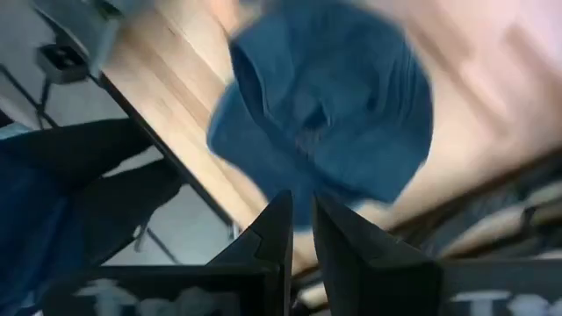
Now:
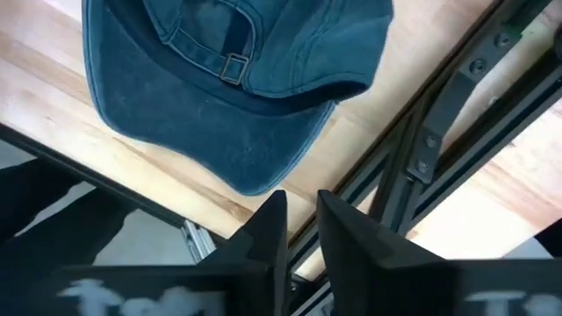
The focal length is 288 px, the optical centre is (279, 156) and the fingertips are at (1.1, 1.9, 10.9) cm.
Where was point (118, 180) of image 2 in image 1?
[193, 170]
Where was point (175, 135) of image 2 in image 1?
[249, 167]
